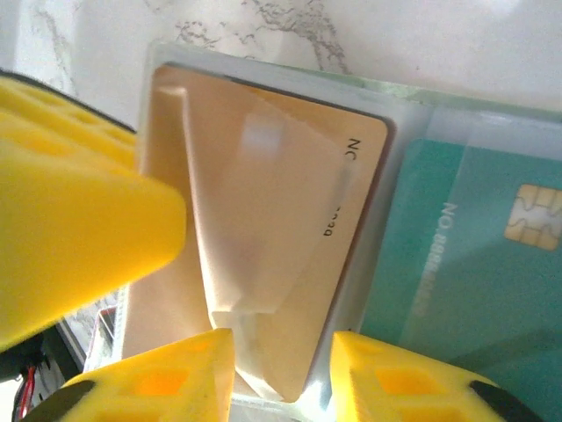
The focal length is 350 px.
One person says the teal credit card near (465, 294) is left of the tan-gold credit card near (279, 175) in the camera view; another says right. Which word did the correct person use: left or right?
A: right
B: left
A
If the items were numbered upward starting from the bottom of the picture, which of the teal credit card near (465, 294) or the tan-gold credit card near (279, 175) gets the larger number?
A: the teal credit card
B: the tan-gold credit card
B
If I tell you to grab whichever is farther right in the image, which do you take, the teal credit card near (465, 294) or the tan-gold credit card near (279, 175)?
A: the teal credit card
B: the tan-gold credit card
A
